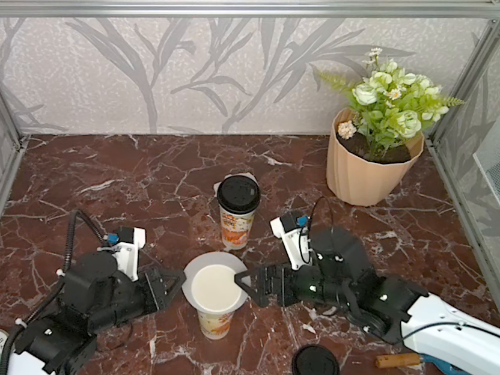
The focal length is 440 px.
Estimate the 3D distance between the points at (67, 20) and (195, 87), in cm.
34.5
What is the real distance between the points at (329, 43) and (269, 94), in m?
0.199
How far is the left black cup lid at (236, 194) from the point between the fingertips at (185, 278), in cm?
20.4
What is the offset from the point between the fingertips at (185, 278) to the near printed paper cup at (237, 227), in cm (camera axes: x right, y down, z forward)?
9.9, -7.1, 15.1
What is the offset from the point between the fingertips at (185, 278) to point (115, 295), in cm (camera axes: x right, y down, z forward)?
-10.1, 0.1, -10.6
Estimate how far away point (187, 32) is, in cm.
103.0
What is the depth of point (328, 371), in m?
0.824
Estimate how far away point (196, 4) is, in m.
0.965
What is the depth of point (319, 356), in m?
0.841
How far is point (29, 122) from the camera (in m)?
1.237
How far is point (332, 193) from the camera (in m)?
1.101
